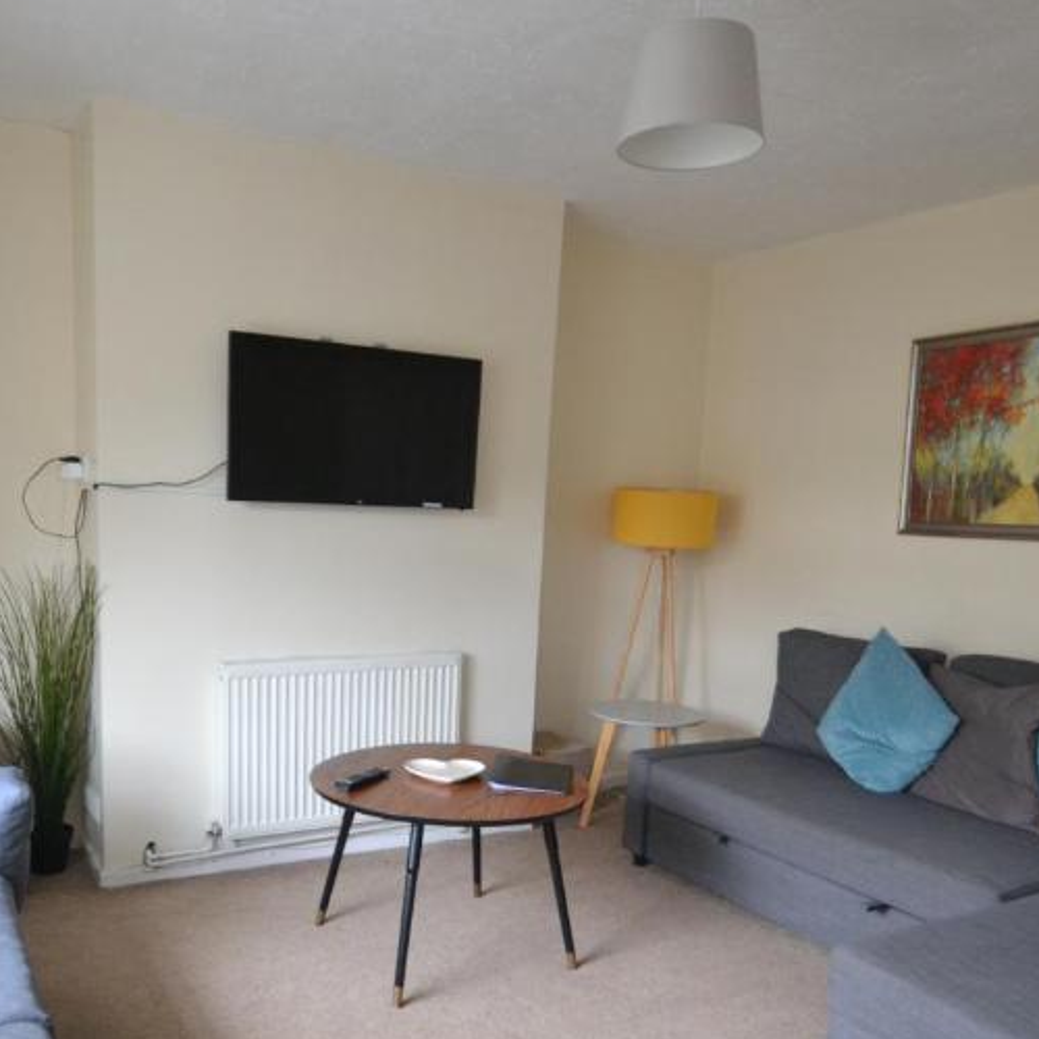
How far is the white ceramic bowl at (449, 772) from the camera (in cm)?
294.3
